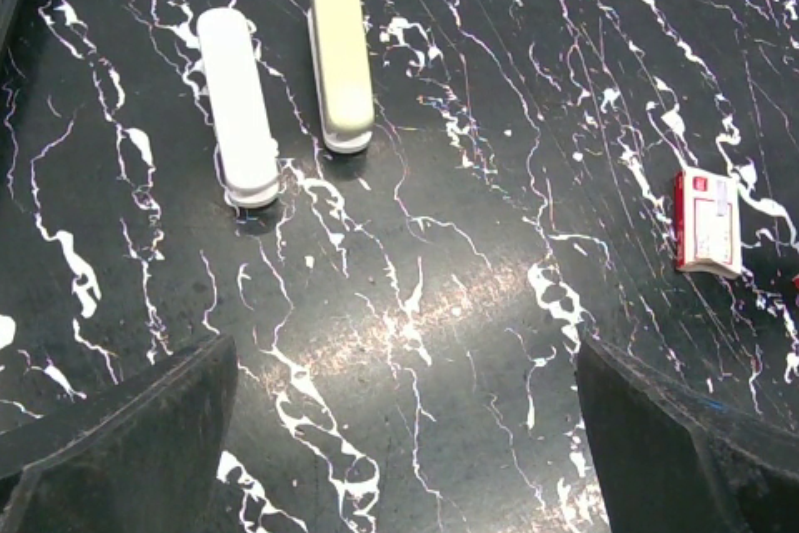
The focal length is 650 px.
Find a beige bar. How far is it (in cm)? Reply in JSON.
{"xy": [340, 77], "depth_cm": 36.9}
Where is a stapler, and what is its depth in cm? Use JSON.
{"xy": [238, 102], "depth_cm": 35.2}
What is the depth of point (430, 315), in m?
0.383
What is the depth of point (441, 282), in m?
0.390
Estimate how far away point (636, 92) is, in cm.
45.3
